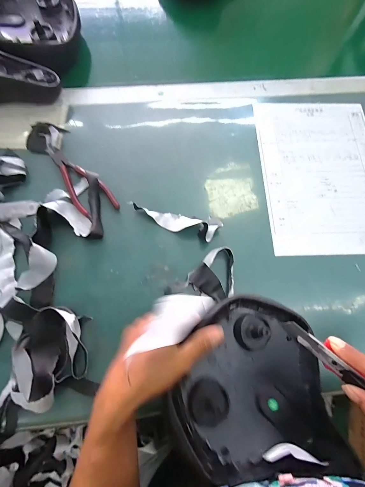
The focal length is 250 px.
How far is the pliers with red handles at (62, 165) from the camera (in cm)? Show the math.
Endpoints: (49, 127), (119, 210)
Physical span: about 17.2 cm
Span in pixels = sqrt((119 - 49)^2 + (210 - 127)^2) = 109 px
Distance = focal length * physical span / span in pixels = 250 * 17.2 / 109 = 39.4 cm
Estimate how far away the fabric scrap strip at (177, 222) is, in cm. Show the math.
Endpoints: (133, 208), (223, 225)
Physical span: about 13.8 cm
Span in pixels = sqrt((223 - 133)^2 + (225 - 208)^2) = 92 px
Distance = focal length * physical span / span in pixels = 250 * 13.8 / 92 = 37.5 cm
